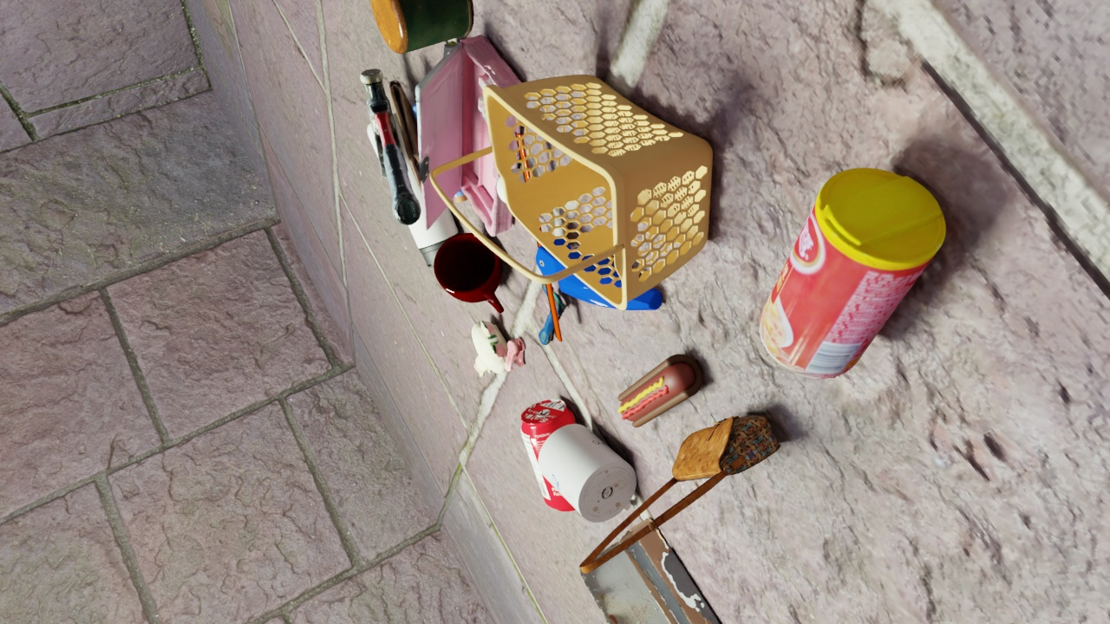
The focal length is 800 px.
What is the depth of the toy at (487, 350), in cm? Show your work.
Opposite edges: (478, 321), (483, 376)
Physical size: about 8.2 cm
Size in the image = sqrt((483 - 478)^2 + (376 - 321)^2) = 55 px
Depth = focal length * physical size / size in the image = 800 * 8.2 / 55 = 119.3 cm
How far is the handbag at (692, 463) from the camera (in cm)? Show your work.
Opposite edges: (579, 567), (776, 439)
Physical size: about 18.9 cm
Size in the image = sqrt((776 - 579)^2 + (567 - 439)^2) = 235 px
Depth = focal length * physical size / size in the image = 800 * 18.9 / 235 = 64.3 cm
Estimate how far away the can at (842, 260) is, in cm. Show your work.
Opposite edges: (909, 177), (776, 362)
Physical size: about 13.2 cm
Size in the image = sqrt((909 - 776)^2 + (362 - 177)^2) = 228 px
Depth = focal length * physical size / size in the image = 800 * 13.2 / 228 = 46.3 cm
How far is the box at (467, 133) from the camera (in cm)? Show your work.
Opposite edges: (494, 46), (485, 229)
Physical size: about 20.1 cm
Size in the image = sqrt((494 - 485)^2 + (229 - 46)^2) = 183 px
Depth = focal length * physical size / size in the image = 800 * 20.1 / 183 = 87.9 cm
